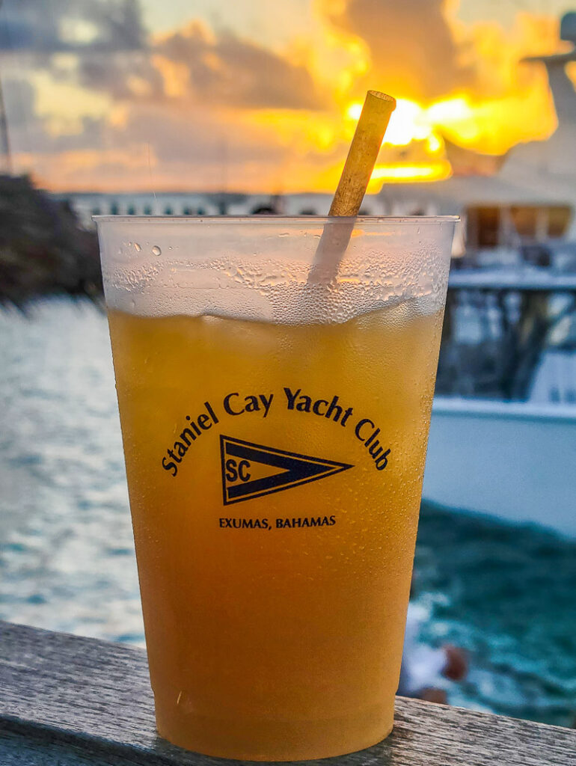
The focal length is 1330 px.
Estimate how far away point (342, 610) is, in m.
0.336
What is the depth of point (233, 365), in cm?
32.4
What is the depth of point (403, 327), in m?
0.335
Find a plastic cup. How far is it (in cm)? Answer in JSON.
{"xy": [273, 469], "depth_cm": 32.2}
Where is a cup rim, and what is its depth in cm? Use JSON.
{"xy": [285, 220], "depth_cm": 31.5}
